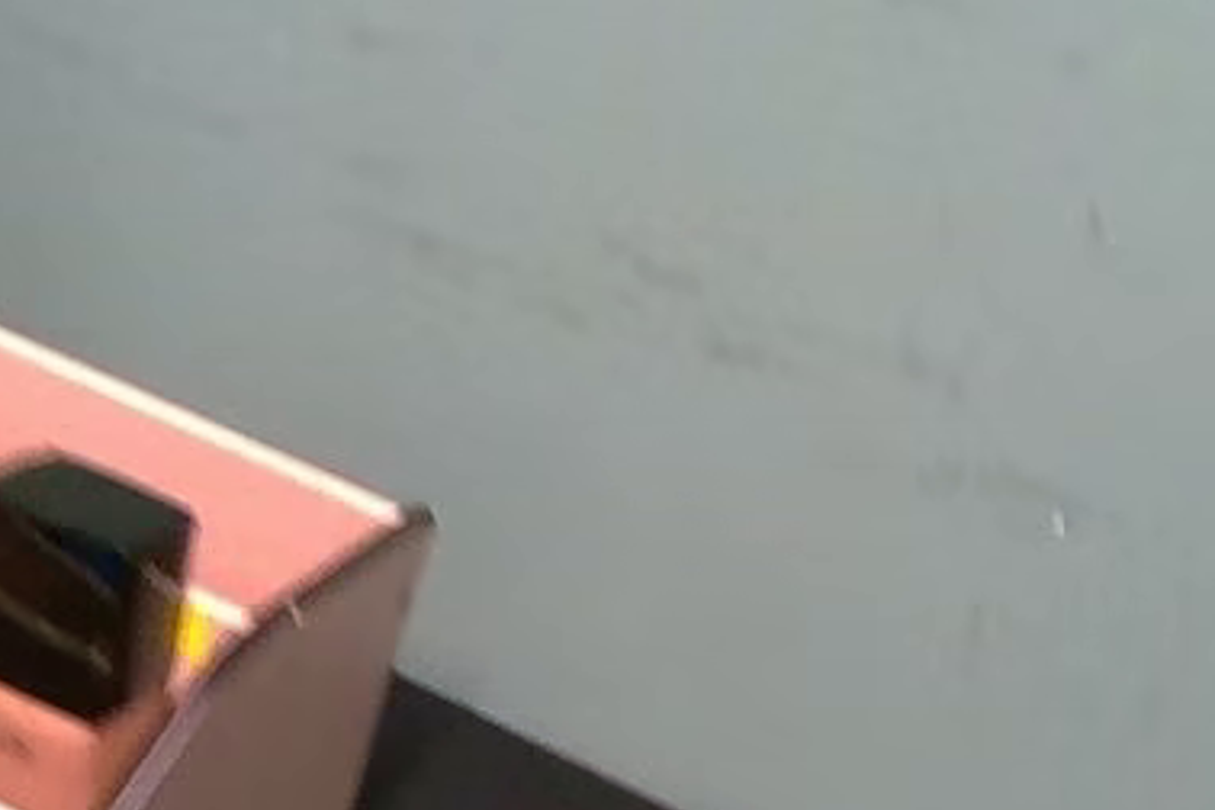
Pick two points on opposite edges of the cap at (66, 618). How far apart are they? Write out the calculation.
Physical size ≈ 4.8 cm
Endpoints: (53, 705), (90, 464)
Size in the image = √((90 − 53)² + (705 − 464)²) = 244 px
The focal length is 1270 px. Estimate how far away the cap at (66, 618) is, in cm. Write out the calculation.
Depth = focal length × physical size ÷ size in the image = 1270 × 4.8 ÷ 244 = 25.0 cm
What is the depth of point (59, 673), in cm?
24.6
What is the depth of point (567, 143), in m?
0.42
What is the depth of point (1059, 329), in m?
0.39
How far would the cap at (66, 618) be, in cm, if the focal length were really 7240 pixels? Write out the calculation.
Depth = focal length × physical size ÷ size in the image = 7240 × 4.8 ÷ 244 = 142.4 cm
